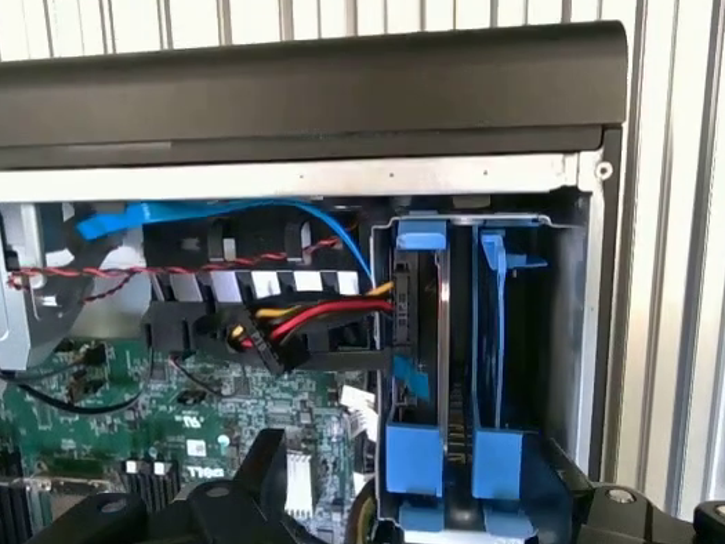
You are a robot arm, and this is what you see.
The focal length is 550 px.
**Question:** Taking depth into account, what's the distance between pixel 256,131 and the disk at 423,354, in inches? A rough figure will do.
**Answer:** 4 inches

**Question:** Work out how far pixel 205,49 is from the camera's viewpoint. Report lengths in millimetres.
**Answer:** 178 millimetres

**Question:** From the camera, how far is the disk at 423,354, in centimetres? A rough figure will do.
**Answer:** 20 centimetres

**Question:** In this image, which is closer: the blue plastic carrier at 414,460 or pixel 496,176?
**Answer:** pixel 496,176

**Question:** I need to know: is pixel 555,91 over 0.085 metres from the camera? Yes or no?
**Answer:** yes

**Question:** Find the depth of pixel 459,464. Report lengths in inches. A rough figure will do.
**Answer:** 8 inches

